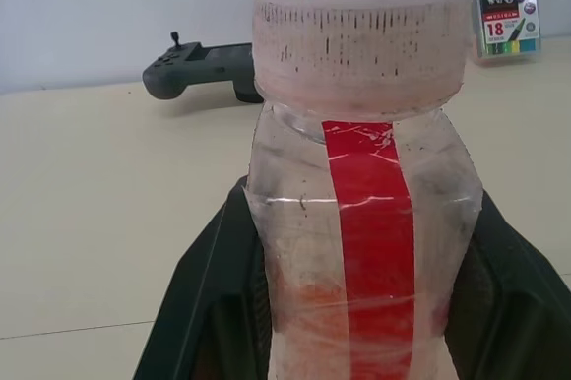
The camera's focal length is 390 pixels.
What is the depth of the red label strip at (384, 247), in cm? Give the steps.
True size ~ 1.1 cm
Edge pixels: (344, 252), (413, 245)
Size in the image = sqrt((413 - 344)**2 + (252 - 245)**2) = 69 px
Distance = focal length * true size / size in the image = 390 * 1.1 / 69 = 6.2 cm
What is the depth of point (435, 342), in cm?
7.3
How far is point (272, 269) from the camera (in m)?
0.068
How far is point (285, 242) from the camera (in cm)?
6.4
